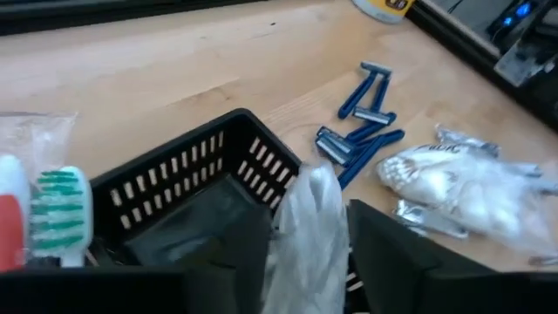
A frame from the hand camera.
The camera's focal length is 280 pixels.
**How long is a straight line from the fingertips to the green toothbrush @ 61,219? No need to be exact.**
approximately 91 mm

